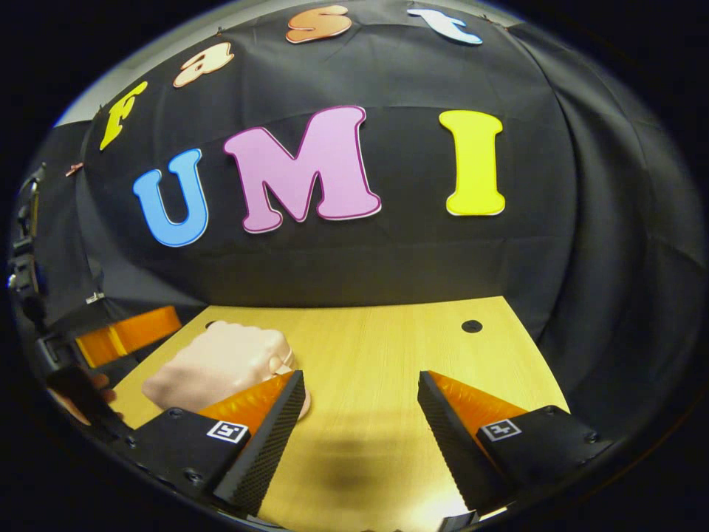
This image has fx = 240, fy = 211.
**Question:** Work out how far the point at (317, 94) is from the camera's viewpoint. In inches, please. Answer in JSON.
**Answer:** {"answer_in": 16.2}

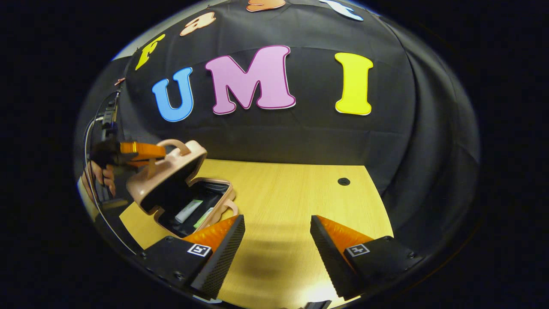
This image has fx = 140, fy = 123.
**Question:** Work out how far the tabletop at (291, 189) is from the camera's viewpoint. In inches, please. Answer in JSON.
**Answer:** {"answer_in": 21.1}

